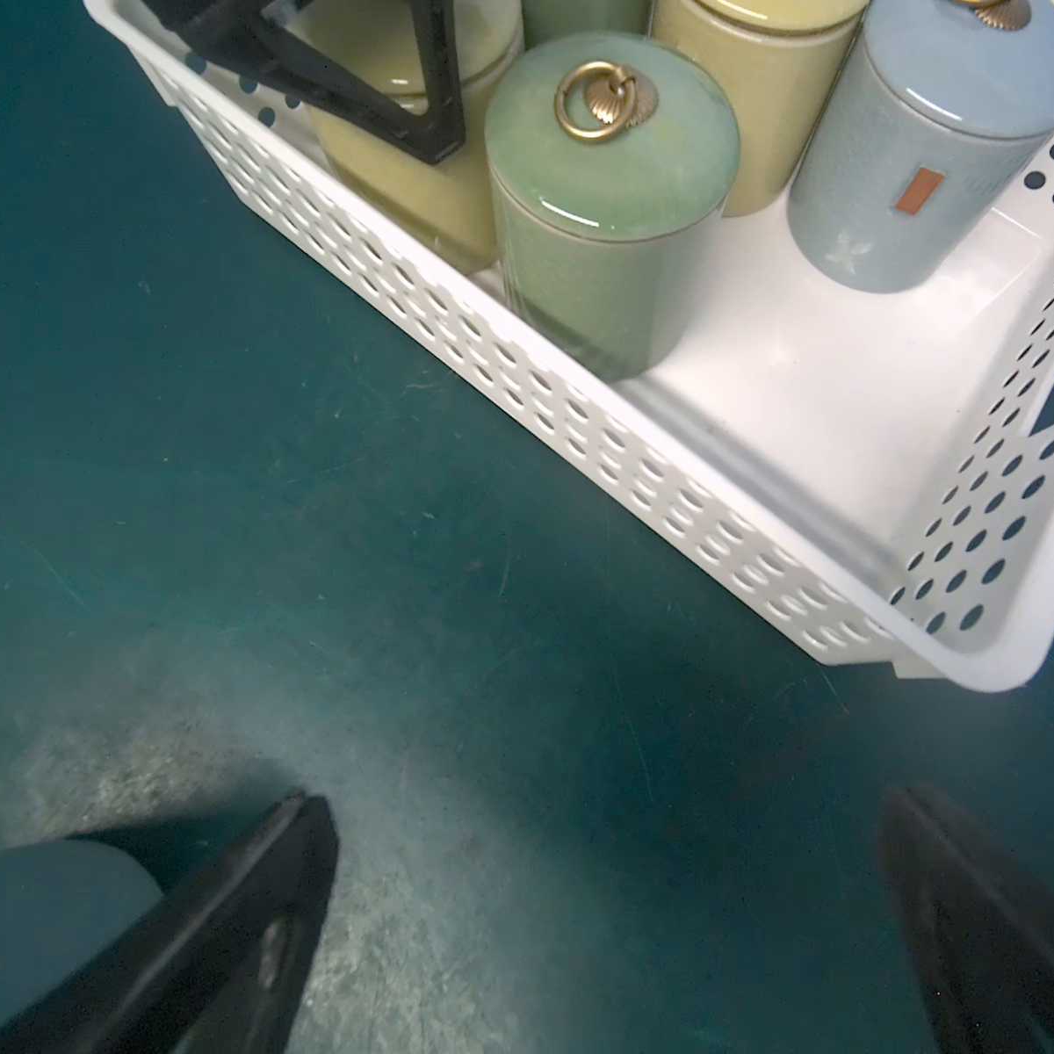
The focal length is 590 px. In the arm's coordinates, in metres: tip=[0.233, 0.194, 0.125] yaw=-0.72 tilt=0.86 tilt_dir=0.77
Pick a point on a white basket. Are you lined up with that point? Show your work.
White basket: pixel (816, 448)
Where the gripper would land if lowered vertically: (568, 802)
Offset right in the picture: about 0.105 m
Offset up in the picture: about 0.131 m
Picture right, in the arm's axes = (cos(yaw), sin(yaw)) = (cos(-0.72), sin(-0.72)) = (0.752, -0.659)
Picture up, in the arm's axes = (-sin(yaw), cos(yaw)) = (0.659, 0.752)
Move = offset right * picture right + offset up * picture up = 0.105 * (0.752, -0.659) + 0.131 * (0.659, 0.752) = (0.165, 0.029) m
New position = tip + move = (0.233, 0.194) + (0.165, 0.029) = (0.398, 0.223) m
Length of the move = sqrt(0.165^2 + 0.029^2) = 0.168 m
Lined up (within 0.02 m)? 0.168 >= 0.02, so no
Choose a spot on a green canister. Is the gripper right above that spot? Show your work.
Green canister: pixel (610, 122)
Where the gripper would land if lowered vertically: (568, 802)
Offset right in the picture: about 0.004 m
Offset up in the picture: about 0.174 m
Picture right, in the arm's axes = (cos(yaw), sin(yaw)) = (cos(-0.72), sin(-0.72)) = (0.752, -0.659)
Picture up, in the arm's axes = (-sin(yaw), cos(yaw)) = (0.659, 0.752)
Move = offset right * picture right + offset up * picture up = 0.004 * (0.752, -0.659) + 0.174 * (0.659, 0.752) = (0.118, 0.128) m
New position = tip + move = (0.233, 0.194) + (0.118, 0.128) = (0.351, 0.322) m
Length of the move = sqrt(0.118^2 + 0.128^2) = 0.174 m
Lined up (within 0.02 m)? 0.174 >= 0.02, so no
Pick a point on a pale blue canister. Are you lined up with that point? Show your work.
Pale blue canister: pixel (962, 82)
Where the gripper would land if lowered vertically: (568, 802)
Offset right in the picture: about 0.126 m
Offset up in the picture: about 0.213 m
Picture right, in the arm's axes = (cos(yaw), sin(yaw)) = (cos(-0.72), sin(-0.72)) = (0.752, -0.659)
Picture up, in the arm's axes = (-sin(yaw), cos(yaw)) = (0.659, 0.752)
Move = offset right * picture right + offset up * picture up = 0.126 * (0.752, -0.659) + 0.213 * (0.659, 0.752) = (0.235, 0.077) m
New position = tip + move = (0.233, 0.194) + (0.235, 0.077) = (0.468, 0.271) m
Length of the move = sqrt(0.235^2 + 0.077^2) = 0.247 m
Lined up (within 0.02 m)? 0.247 >= 0.02, so no
